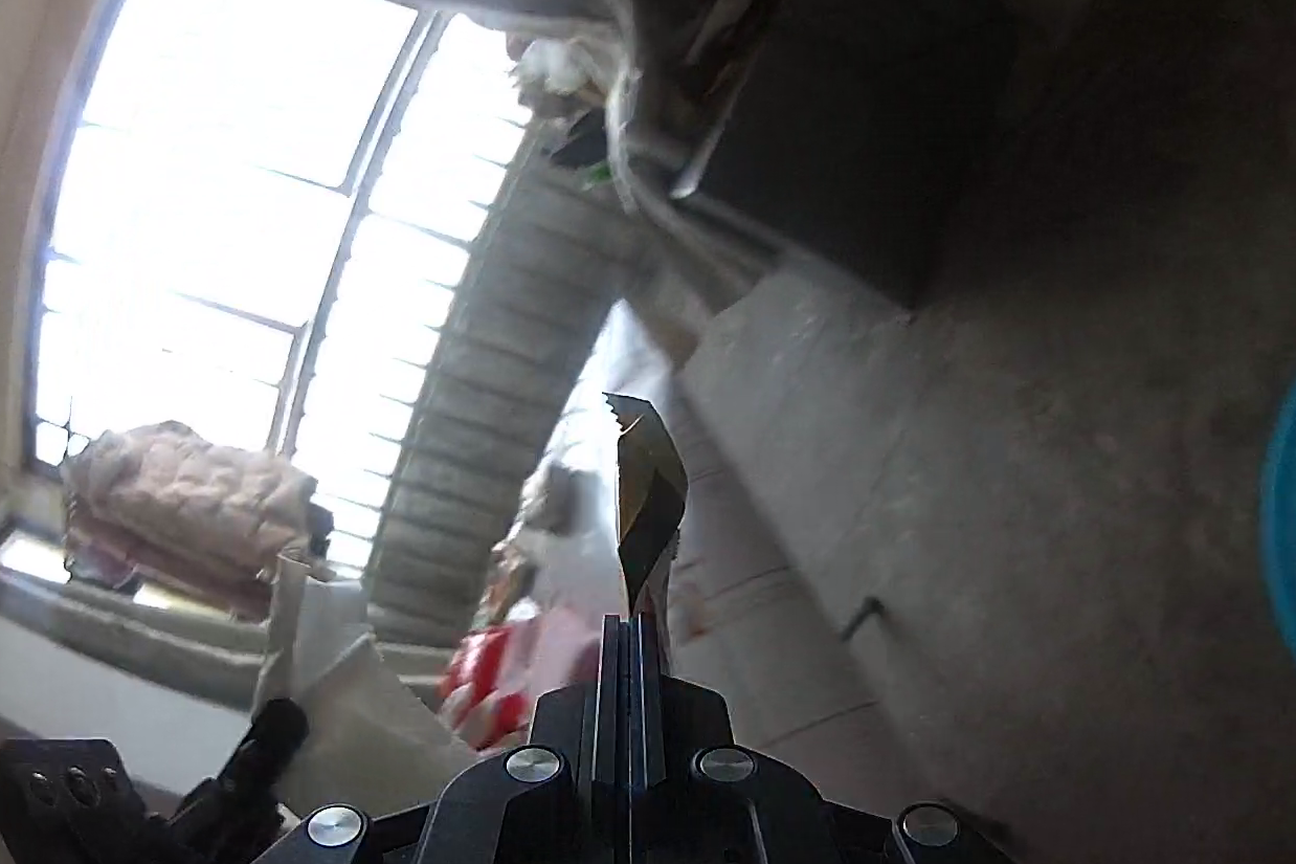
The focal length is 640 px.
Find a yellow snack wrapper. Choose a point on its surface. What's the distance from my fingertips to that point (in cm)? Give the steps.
Where the fingertips would meet: at (641, 652), depth ≈ 12.9 cm
Yellow snack wrapper: at (646, 495), depth ≈ 13.4 cm
Forward = object depth - fingertip depth = 13.4 - 12.9 = 0.5 cm
Right of the fingertips ≈ 0.1 cm
Down from the fingertips ≈ -3.2 cm
Straight-line distance = sqrt(forward^2 + right^2 + down^2) = sqrt(0.5^2 + 0.1^2 + (-3.2)^2) = 3.2 cm
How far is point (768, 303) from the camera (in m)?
1.337
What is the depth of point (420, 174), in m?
1.845
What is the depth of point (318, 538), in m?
1.911
